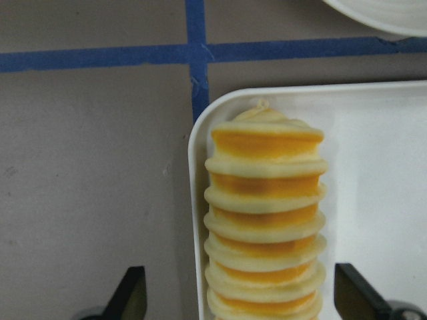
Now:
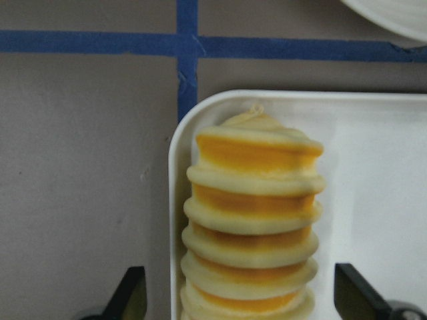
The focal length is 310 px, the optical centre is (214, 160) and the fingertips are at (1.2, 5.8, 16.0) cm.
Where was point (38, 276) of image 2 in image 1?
[76, 267]
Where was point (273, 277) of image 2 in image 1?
[287, 251]
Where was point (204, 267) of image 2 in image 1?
[226, 246]
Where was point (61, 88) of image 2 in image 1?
[90, 98]
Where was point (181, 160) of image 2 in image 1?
[199, 155]
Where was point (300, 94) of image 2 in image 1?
[300, 89]
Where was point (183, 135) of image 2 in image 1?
[199, 132]
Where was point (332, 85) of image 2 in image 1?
[328, 78]
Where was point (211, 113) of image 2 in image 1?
[223, 110]
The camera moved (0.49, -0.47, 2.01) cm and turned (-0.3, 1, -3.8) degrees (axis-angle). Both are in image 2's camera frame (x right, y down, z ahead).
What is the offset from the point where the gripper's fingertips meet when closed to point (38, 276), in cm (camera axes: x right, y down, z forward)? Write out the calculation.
Same point in image 1: (76, 267)
Lens distortion: small
Corrected for the turn = (76, 267) rotated by (0.3, -1, 3.8) degrees = (63, 256)
Disparity in x = 63 - 38 = 25 px
Pixels from centre = 63 - 214 = -151 px
Depth = (focal length · move right - pixels from centre · move ahead) / disparity = (310 · 0.49 - (-151) · 2.01) / 25 = (151.9 - (-303.51)) / 25 = 455.41 / 25 = 18.2 cm
Right of the camera = (x - centre x) · depth / focal length = (38 - 214) · 18.2 / 310 = -10.3 cm
Down from the camera = (y - centre y) · depth / focal length = (276 - 160) · 18.2 / 310 = 6.8 cm
Offset = (right, down, depth) - fingertips = (-10.3, 6.8, 18.2) - (1.2, 5.8, 16.0) = (-11.5, 1.0, 2.2) cm
Between the fingers? no
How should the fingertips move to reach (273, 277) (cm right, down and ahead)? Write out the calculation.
Same point in image 1: (287, 251)
Lens distortion: small
Corrected for the turn = (287, 251) rotated by (0.3, -1, 3.8) degrees = (275, 253)
Disparity in y = 253 - 277 = -24 px
Pixels from centre = 253 - 160 = 93 px
Depth = (focal length · move down - pixels from centre · move ahead) / disparity = (310 · (-0.47) - 93 · 2.01) / (-24) = (-145.7 - 186.93) / (-24) = -332.63 / (-24) = 13.9 cm
Right of the camera = (x - centre x) · depth / focal length = (273 - 214) · 13.9 / 310 = 2.6 cm
Down from the camera = (y - centre y) · depth / focal length = (277 - 160) · 13.9 / 310 = 5.2 cm
Offset = (right, down, depth) - fingertips = (2.6, 5.2, 13.9) - (1.2, 5.8, 16.0) = (1.4, -0.6, -2.1) cm
Between the fingers? yes
